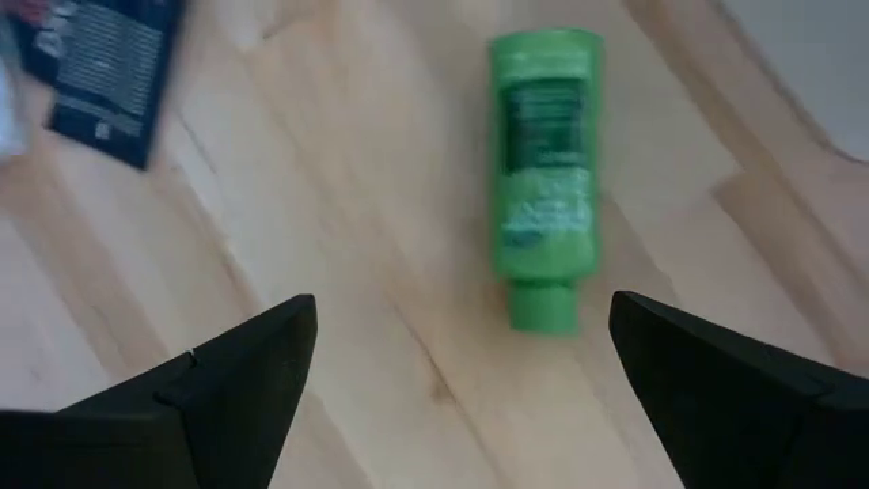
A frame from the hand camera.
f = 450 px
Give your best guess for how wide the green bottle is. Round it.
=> Approximately 0.03 m.
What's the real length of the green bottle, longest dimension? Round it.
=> Approximately 0.10 m.
